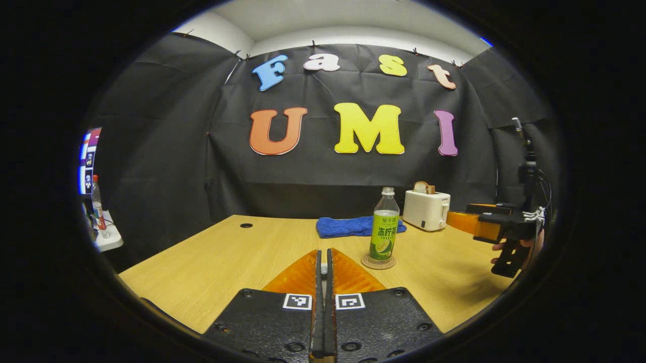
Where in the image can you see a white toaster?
(426,209)

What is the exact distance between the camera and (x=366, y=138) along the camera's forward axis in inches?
27.03

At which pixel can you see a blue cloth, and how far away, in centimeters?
(353,226), 54.2 centimeters

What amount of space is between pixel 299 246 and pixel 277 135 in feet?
1.900

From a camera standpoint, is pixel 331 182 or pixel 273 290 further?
pixel 331 182

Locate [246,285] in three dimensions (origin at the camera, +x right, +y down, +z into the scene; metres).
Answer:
(-0.145, 0.219, 0.217)

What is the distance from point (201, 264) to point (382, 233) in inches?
16.60

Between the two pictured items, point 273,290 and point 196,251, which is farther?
point 196,251

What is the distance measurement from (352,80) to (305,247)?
0.916 m

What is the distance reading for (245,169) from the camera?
0.724 meters

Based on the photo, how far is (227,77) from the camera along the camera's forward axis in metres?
0.727

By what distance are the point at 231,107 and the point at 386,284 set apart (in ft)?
3.635

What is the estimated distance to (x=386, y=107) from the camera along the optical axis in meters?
0.668

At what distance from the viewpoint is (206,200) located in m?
0.697

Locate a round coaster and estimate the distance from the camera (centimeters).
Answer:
(378, 262), 31.1 centimeters

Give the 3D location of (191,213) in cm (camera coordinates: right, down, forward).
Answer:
(-67.1, 17.4, 59.1)

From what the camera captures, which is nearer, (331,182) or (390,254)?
(390,254)

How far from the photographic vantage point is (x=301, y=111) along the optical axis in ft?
2.364

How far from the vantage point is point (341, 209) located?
0.701 metres

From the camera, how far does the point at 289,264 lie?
1.053 ft
